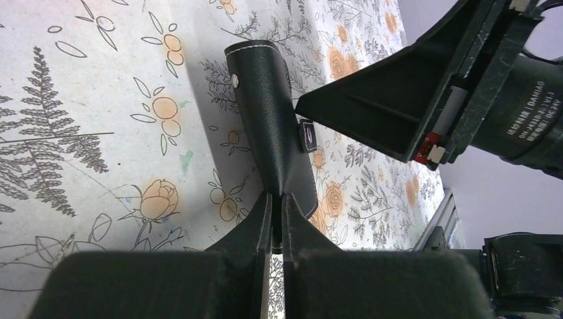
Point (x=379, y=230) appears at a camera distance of 303 millimetres.
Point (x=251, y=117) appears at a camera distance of 138 millimetres.
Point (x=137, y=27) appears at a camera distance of 133 millimetres.
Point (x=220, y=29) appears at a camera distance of 174 millimetres.
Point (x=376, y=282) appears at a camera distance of 31 millimetres.
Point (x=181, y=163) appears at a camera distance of 138 millimetres.
